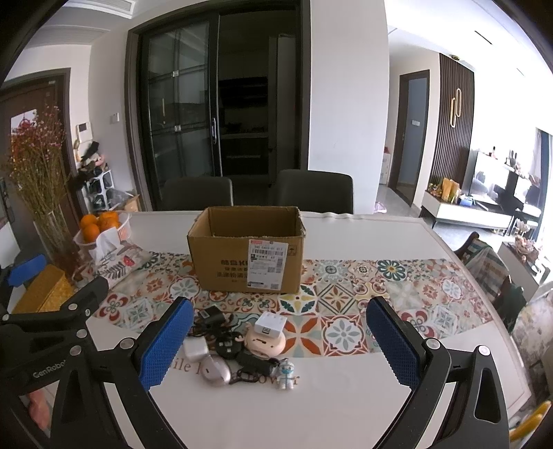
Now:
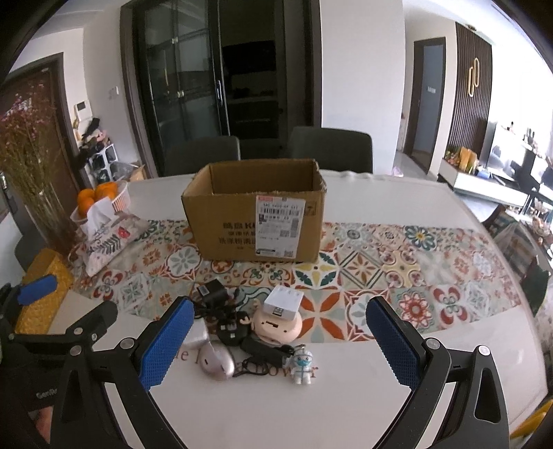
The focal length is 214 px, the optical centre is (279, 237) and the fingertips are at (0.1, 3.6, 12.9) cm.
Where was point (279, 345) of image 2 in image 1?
[267, 358]
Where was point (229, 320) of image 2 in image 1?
[226, 337]
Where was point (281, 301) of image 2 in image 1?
[268, 323]
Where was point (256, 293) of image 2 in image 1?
[247, 318]
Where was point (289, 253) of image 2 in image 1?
[275, 285]
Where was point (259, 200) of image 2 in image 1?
[251, 243]
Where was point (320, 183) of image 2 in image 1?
[300, 229]
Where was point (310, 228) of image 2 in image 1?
[292, 266]
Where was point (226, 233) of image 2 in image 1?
[223, 268]
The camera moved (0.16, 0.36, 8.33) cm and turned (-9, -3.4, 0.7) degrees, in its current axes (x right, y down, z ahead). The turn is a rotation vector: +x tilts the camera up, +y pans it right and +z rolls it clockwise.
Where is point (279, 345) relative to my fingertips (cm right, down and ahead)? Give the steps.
In image 1: (267, 358)
Lens distortion: too large to triangulate
Estimated depth ≈ 27.6 cm
Right of the camera ≈ 0.0 cm
Down from the camera ≈ 15.3 cm
From the fingertips = (right, down, depth) - fingertips = (0.0, 15.3, 27.6) - (0.1, 3.6, 12.9) = (-0.1, 11.7, 14.7) cm
If I closed now, would that point be between the fingertips? no
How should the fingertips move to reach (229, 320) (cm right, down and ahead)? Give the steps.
In image 1: (226, 337)
Lens distortion: too large to triangulate
Estimated depth ≈ 29.6 cm
Right of the camera ≈ -7.5 cm
Down from the camera ≈ 12.3 cm
From the fingertips = (right, down, depth) - fingertips = (-7.5, 12.3, 29.6) - (0.1, 3.6, 12.9) = (-7.6, 8.7, 16.7) cm
If I closed now, would that point be between the fingertips? no
